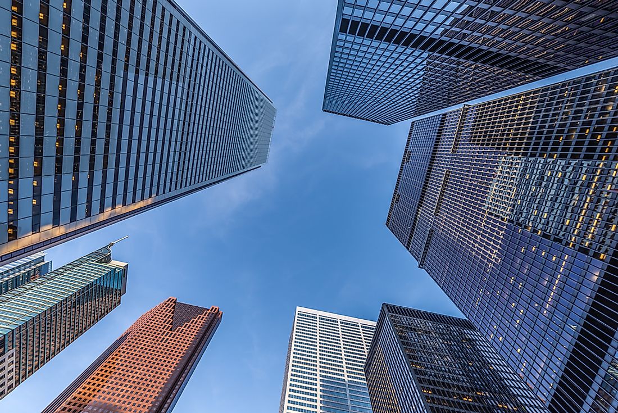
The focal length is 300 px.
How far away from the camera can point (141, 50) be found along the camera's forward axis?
42.2 meters

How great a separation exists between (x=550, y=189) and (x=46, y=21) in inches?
3862

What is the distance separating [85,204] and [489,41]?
79.7 meters

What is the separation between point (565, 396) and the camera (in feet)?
196

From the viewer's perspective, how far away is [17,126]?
26.1 m

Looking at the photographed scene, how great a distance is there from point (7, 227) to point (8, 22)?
56.6 ft

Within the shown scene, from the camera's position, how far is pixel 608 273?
5606 cm

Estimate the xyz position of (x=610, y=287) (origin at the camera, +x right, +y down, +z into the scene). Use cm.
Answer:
(5621, 1519, 5516)

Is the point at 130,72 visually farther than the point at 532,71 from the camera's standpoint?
No

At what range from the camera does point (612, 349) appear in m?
52.4

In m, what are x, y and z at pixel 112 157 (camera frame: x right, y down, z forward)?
(-27.51, -6.91, 41.31)

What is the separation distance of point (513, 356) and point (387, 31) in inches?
3290

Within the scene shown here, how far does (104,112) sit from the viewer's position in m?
37.6

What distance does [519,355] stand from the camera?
7294 centimetres

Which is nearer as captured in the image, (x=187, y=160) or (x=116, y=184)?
(x=116, y=184)

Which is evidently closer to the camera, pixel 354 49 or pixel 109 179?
pixel 109 179

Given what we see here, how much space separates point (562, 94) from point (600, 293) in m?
52.5

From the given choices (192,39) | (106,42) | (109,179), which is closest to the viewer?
(106,42)

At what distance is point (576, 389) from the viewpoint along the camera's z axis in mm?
57656

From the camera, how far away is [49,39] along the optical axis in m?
27.6

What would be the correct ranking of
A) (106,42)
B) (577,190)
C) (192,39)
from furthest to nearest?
(577,190)
(192,39)
(106,42)

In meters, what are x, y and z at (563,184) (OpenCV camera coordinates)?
(61.27, -5.27, 71.12)

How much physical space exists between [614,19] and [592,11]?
510 cm
